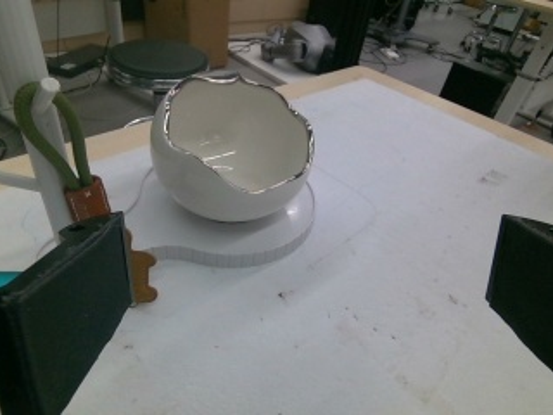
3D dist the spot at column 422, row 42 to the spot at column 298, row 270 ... 373.2 cm
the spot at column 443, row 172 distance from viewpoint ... 48.7 cm
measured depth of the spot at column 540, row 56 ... 179.9 cm
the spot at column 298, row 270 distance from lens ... 31.0 cm
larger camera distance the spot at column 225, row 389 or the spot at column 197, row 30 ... the spot at column 197, row 30
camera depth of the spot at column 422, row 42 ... 343.1 cm
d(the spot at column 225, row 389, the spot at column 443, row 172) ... 39.3 cm
